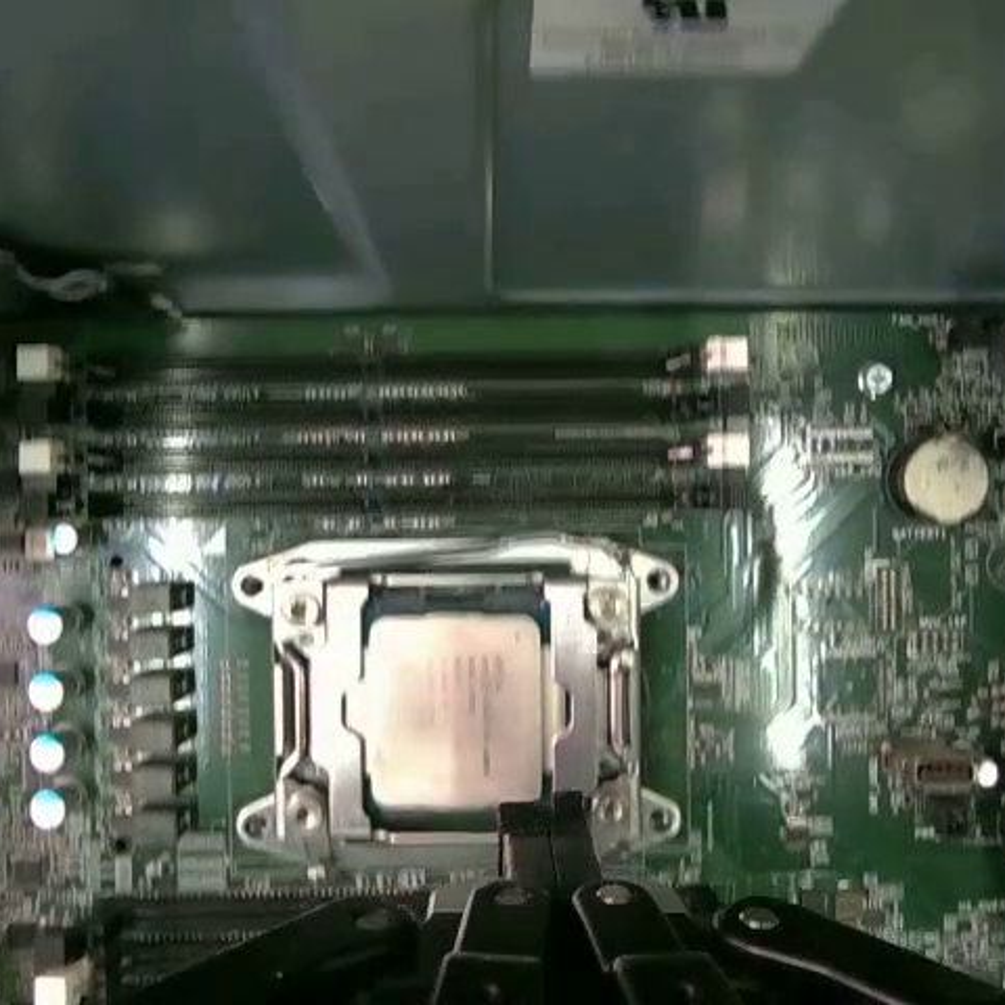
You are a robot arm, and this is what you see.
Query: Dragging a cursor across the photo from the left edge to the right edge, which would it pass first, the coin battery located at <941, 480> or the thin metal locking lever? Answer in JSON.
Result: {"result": "the thin metal locking lever"}
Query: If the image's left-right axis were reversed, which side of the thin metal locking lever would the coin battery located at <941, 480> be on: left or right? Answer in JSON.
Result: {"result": "left"}
